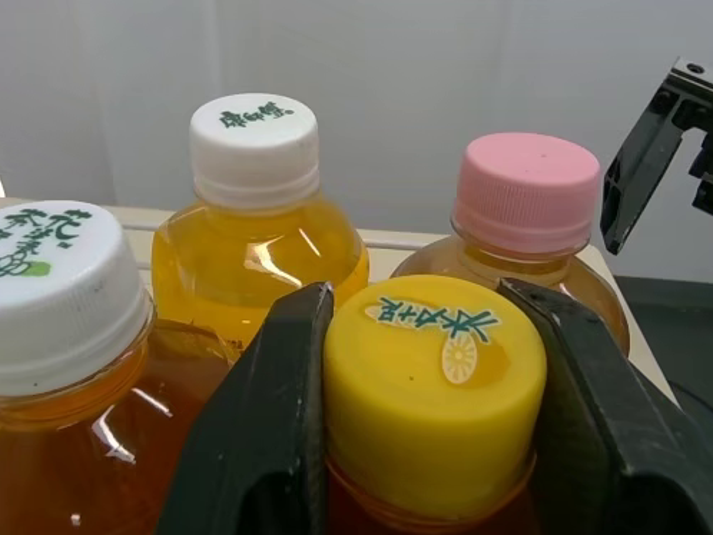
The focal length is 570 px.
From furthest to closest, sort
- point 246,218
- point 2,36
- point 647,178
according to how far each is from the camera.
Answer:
1. point 2,36
2. point 647,178
3. point 246,218

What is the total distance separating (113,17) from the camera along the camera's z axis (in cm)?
80.9

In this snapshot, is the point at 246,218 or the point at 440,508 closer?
the point at 440,508

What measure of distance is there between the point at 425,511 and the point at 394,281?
0.034 m

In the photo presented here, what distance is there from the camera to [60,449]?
0.097 metres

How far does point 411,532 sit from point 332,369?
0.025 m

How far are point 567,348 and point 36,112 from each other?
3.166 feet

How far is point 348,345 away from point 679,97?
165 mm

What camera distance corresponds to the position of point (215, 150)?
12.6cm

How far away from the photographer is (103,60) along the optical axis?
2.695 feet

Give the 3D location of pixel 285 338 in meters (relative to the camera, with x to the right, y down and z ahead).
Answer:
(-0.009, 0.009, 0.074)

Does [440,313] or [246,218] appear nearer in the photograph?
[440,313]

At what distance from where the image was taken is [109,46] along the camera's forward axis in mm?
819

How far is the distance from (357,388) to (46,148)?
0.951 m

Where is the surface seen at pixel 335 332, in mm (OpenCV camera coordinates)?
(-3, 9, 80)

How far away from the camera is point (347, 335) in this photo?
0.258 feet

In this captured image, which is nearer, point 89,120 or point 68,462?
point 68,462

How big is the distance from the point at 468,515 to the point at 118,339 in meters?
0.063

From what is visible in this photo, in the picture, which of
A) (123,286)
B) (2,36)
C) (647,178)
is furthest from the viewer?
(2,36)

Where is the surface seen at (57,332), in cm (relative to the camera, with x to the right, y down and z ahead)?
(-4.5, 1.0, 8.6)

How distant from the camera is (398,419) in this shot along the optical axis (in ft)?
0.222

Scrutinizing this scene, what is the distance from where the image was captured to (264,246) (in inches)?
5.56

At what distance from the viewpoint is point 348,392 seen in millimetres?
72
